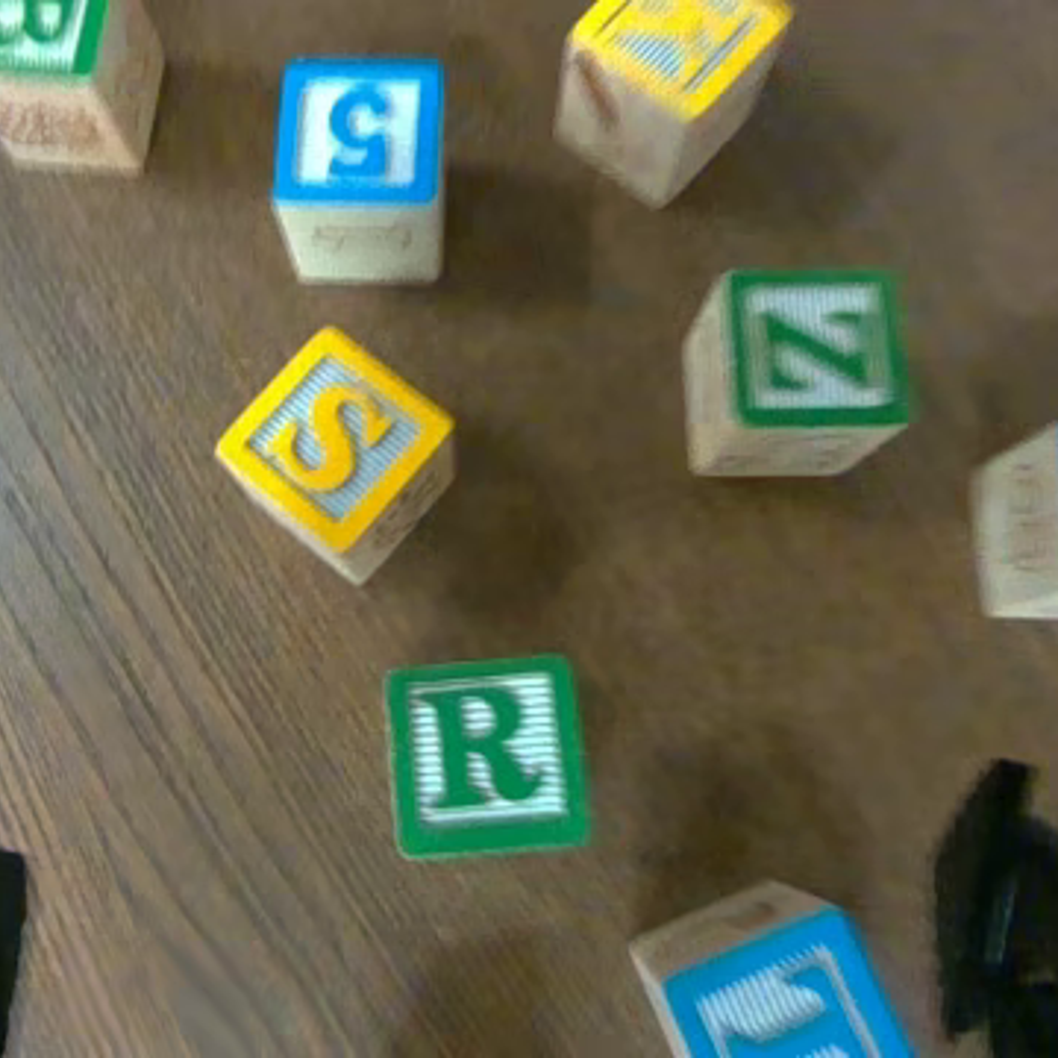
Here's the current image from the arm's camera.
Please work out how wide the blue cube @ (362, 104) is. [centimetres] Leave out the unit.
Answer: 3.1
